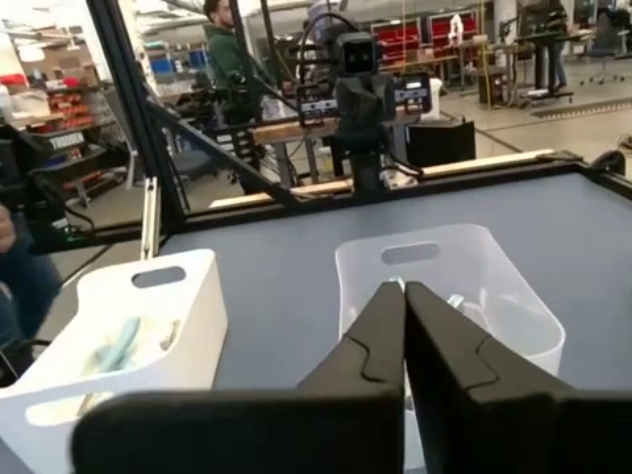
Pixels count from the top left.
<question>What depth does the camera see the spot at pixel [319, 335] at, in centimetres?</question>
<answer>42.3 cm</answer>
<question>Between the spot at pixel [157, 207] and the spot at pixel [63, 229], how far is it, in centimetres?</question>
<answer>21.4 cm</answer>
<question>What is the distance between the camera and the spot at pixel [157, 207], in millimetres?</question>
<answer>726 mm</answer>
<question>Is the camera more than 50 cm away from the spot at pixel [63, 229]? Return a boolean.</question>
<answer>True</answer>
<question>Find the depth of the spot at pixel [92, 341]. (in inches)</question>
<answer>17.2 in</answer>
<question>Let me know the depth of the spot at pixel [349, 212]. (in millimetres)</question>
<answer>737 mm</answer>
